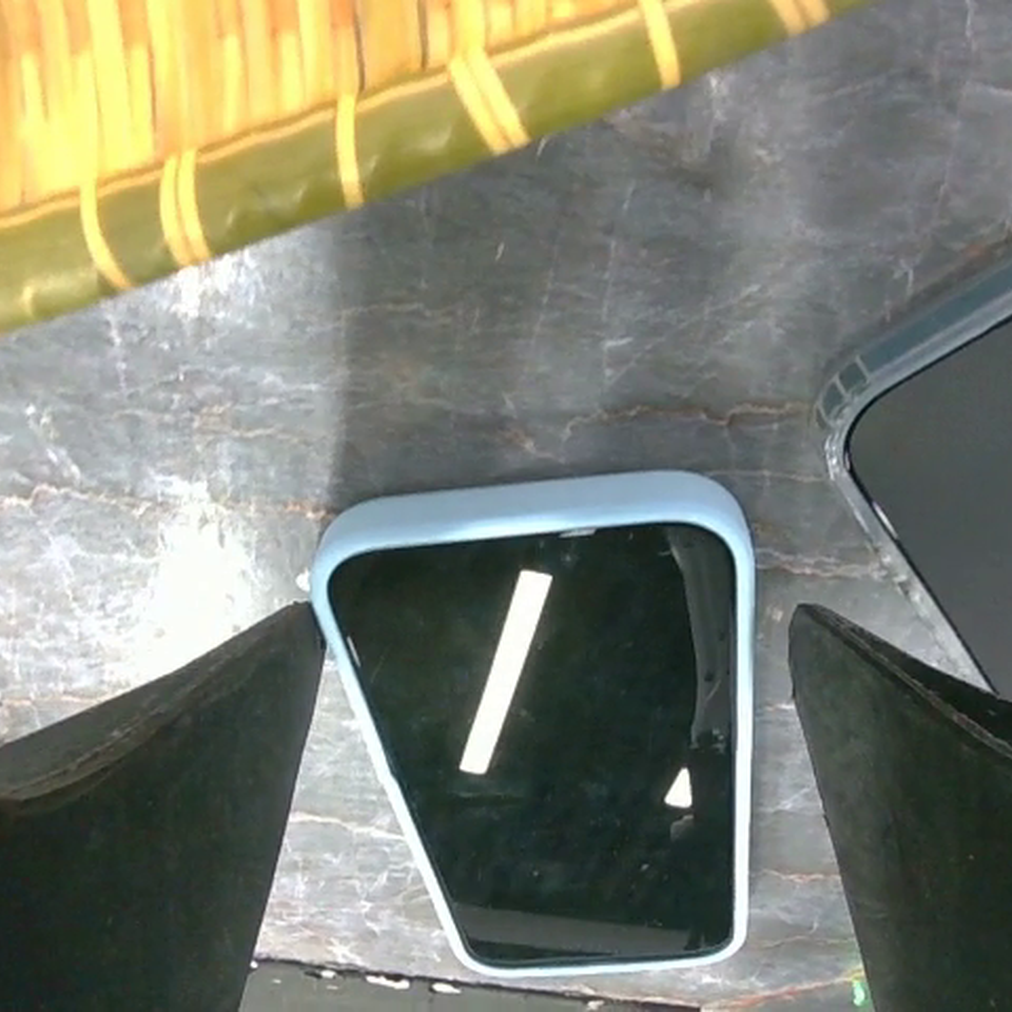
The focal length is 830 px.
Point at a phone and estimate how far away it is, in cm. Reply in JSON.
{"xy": [538, 728], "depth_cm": 16.3}
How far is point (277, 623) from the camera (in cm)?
13.2
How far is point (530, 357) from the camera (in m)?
0.127
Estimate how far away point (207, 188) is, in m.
0.080
